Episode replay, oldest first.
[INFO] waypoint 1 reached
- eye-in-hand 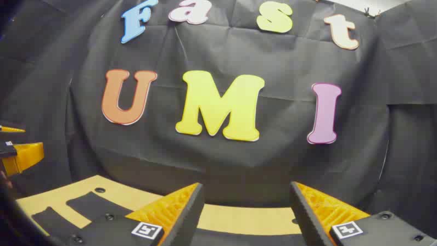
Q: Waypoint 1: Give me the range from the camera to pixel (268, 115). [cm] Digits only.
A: 72.6
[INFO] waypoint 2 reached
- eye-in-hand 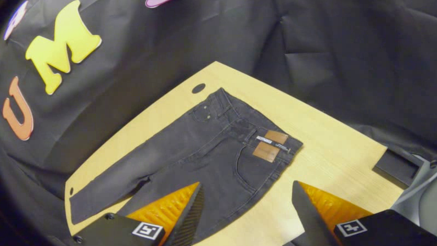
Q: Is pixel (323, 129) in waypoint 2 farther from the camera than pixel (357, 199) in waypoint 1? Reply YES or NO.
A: NO
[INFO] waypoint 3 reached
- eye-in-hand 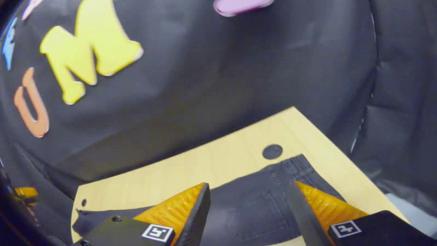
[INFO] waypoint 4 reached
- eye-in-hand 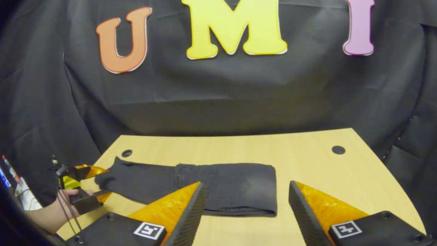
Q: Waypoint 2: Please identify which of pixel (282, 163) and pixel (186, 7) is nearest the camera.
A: pixel (282, 163)
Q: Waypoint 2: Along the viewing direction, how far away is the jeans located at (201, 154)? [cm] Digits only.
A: 35.4
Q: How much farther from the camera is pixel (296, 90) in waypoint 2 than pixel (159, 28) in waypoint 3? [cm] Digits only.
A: 59.3
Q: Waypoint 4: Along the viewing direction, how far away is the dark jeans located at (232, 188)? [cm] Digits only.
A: 44.0
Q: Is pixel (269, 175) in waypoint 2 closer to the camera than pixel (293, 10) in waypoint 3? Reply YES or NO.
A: YES
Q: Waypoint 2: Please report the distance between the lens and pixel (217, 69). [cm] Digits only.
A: 67.1
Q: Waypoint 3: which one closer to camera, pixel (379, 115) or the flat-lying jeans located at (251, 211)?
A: flat-lying jeans located at (251, 211)
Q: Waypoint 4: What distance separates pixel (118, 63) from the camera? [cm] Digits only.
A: 62.0
